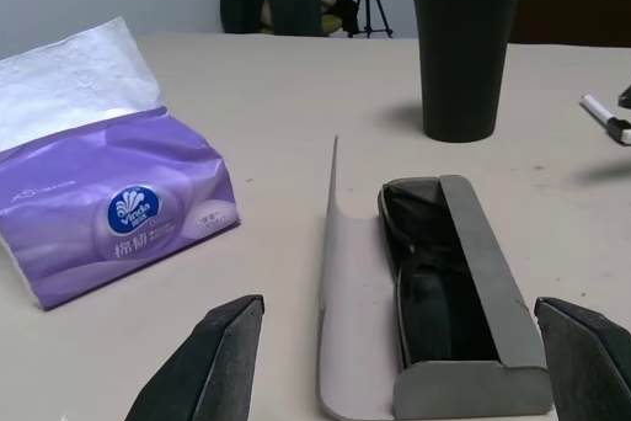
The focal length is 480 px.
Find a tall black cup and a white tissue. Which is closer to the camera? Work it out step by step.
Tall black cup: at (464, 10), depth ≈ 32.7 cm
White tissue: at (84, 79), depth ≈ 26.1 cm
Compare the depths: 26.1 < 32.7
Closer: white tissue
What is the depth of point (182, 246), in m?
0.282
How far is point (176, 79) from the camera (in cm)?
65.5
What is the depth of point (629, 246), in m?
0.254
